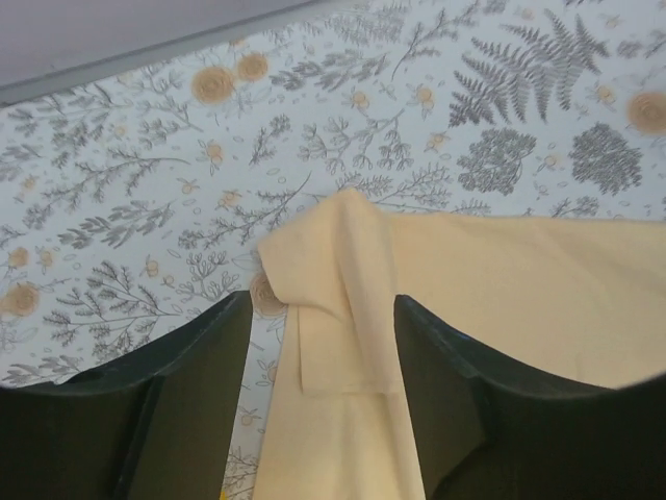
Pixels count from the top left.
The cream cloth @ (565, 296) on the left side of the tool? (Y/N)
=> N.
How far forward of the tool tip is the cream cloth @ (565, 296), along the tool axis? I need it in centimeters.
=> Approximately 10.0 cm.
